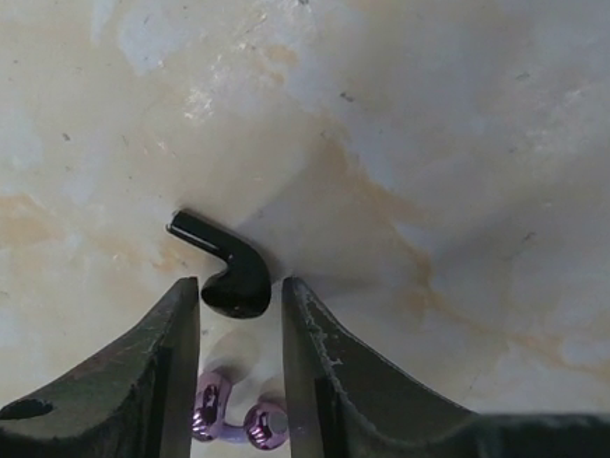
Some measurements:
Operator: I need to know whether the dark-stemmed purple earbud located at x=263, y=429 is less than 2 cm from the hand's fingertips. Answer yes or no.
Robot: No.
